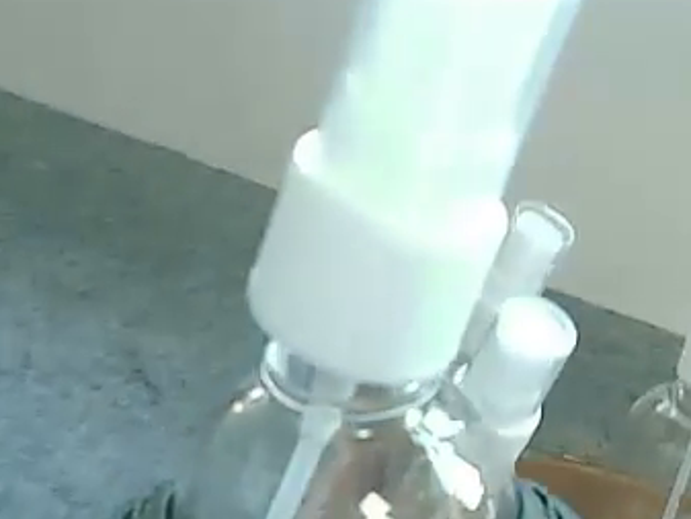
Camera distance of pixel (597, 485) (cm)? ~31.6 centimeters
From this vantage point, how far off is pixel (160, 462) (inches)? ~14.0 inches
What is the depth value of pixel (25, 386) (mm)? ~392 millimeters
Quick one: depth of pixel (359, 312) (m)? ~0.090 meters
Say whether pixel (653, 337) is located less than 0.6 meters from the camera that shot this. yes
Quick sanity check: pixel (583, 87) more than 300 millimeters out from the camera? yes
